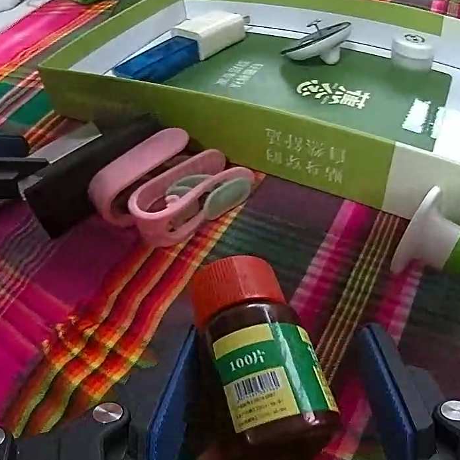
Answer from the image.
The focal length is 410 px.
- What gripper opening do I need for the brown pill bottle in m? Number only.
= 0.026
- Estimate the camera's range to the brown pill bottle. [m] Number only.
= 0.095
